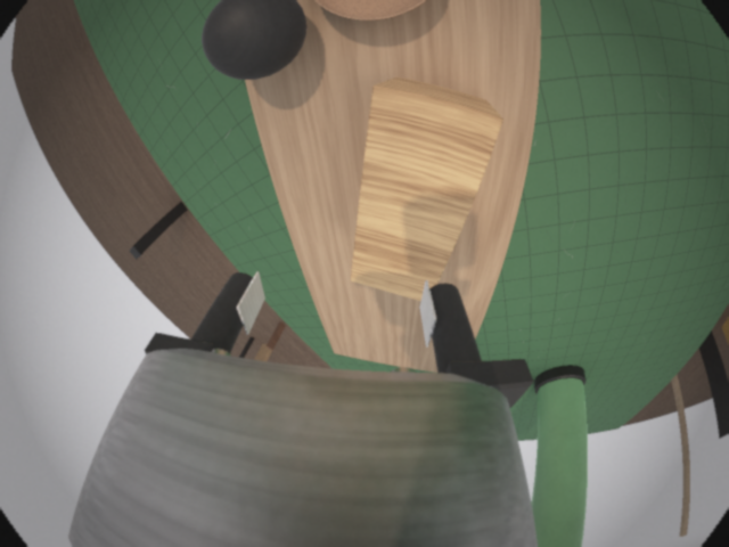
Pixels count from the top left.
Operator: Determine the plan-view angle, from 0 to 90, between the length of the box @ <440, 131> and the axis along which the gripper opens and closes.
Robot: 85°
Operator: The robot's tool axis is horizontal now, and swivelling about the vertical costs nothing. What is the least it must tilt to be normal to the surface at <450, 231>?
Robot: 90°
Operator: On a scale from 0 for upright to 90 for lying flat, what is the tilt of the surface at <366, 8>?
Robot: 49°
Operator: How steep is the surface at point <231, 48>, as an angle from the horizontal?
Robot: 21°
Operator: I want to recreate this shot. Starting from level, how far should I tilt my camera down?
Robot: 42°
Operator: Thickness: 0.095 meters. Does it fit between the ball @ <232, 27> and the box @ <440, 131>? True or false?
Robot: false
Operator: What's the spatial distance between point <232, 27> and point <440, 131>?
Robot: 0.122 meters
